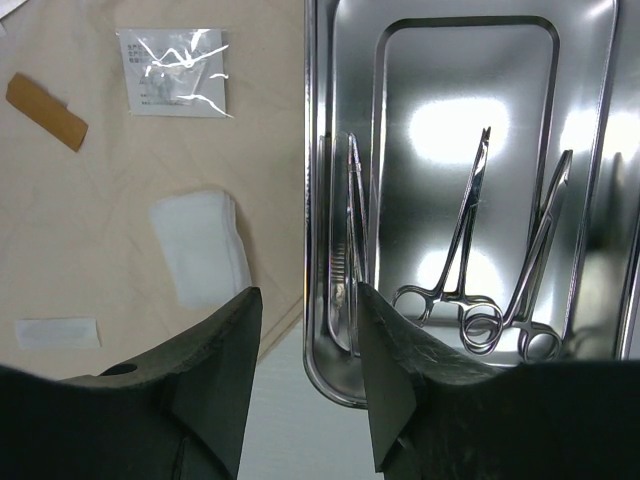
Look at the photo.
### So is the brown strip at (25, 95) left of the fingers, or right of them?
left

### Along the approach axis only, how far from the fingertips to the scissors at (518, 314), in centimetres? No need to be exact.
4 centimetres

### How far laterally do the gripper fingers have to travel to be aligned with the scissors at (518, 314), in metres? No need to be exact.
right 0.12 metres

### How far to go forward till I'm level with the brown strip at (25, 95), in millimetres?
157 millimetres

